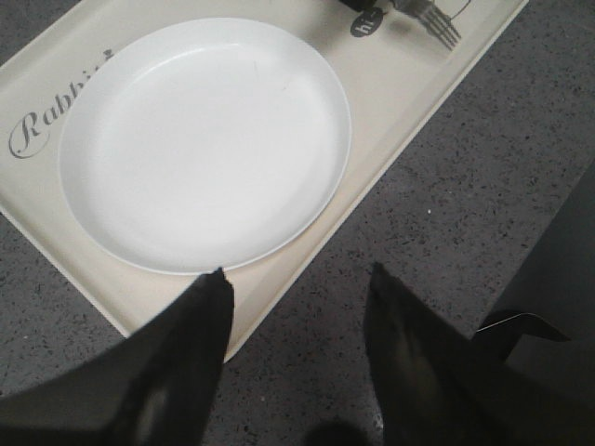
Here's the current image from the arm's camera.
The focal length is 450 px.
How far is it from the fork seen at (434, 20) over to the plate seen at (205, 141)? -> 181 millimeters
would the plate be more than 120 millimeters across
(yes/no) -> Yes
